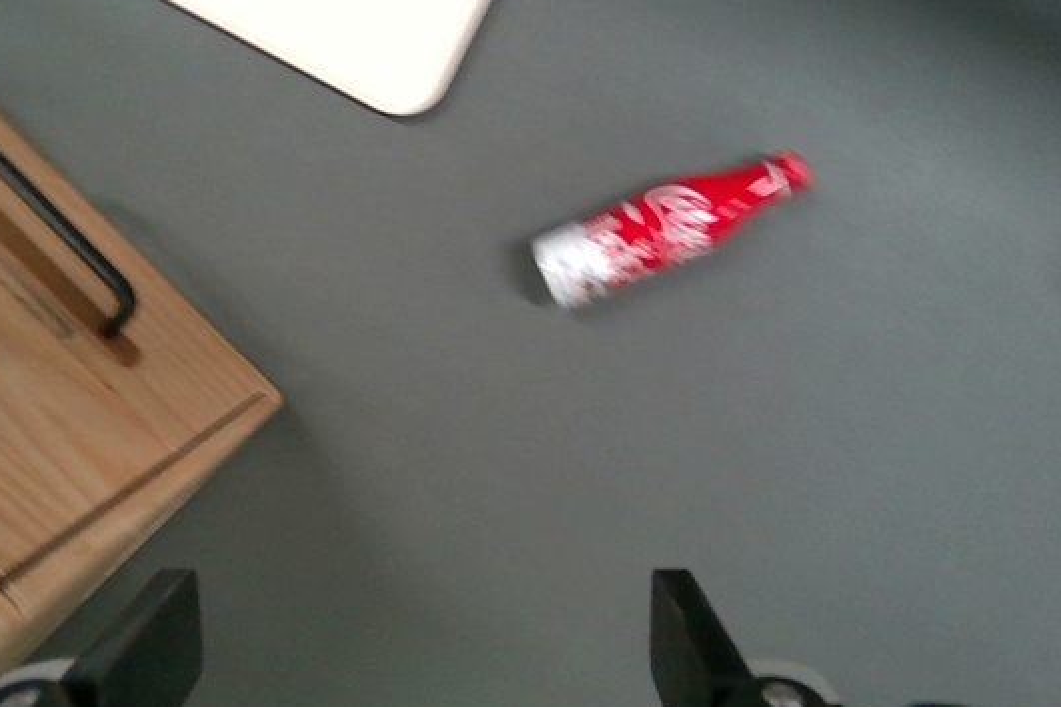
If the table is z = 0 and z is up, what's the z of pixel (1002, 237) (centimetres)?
0.0 centimetres
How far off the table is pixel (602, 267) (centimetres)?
5.1 centimetres
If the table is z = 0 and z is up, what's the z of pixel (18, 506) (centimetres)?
29.1 centimetres
